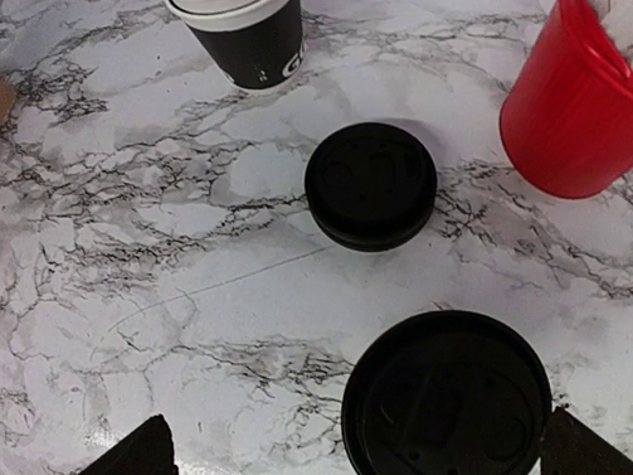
Query: Does a leftward nudge carry the red cup seen at <580, 117> away from the centre or toward the centre of the image?
Result: Toward the centre
Query: If a robot correctly reported which side of the small black paper cup seen at <253, 42> the red cup seen at <580, 117> is on, what did it report, left or right?
Result: Right
Query: Going to the small black paper cup seen at <253, 42> and then back again, does the gripper move rightward first, in the camera's view?
Result: No
